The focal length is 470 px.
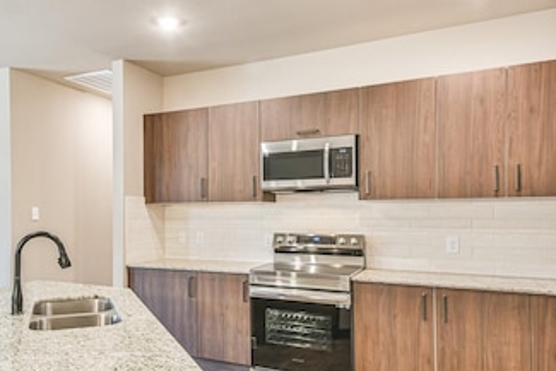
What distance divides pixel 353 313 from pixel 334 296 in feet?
0.53

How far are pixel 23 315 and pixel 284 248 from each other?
2.32 meters

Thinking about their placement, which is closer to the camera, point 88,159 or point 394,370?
point 394,370

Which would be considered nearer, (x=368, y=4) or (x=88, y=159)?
(x=368, y=4)

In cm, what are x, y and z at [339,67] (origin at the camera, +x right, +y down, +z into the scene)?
(44, -91, 386)

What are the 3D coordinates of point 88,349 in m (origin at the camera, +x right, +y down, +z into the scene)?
(-0.59, 0.51, 1.35)

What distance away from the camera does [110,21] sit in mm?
3028

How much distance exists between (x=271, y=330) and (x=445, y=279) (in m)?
1.20

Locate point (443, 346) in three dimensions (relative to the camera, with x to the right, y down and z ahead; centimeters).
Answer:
(97, 99, 302)

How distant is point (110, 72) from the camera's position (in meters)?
4.19

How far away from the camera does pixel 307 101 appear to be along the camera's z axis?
365cm

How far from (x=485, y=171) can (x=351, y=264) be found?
3.53ft

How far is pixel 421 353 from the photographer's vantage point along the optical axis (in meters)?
3.06

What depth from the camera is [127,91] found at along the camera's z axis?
3.86 m

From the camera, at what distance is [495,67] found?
3.39 metres

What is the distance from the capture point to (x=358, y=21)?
3.34 metres

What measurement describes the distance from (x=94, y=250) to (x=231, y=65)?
242cm

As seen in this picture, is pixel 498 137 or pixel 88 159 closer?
pixel 498 137

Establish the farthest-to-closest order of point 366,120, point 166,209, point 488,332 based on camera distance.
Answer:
point 166,209, point 366,120, point 488,332

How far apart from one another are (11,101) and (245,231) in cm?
238

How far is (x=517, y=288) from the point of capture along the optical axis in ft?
9.52

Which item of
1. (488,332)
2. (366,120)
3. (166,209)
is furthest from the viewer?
(166,209)

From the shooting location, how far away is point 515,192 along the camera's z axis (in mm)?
3128
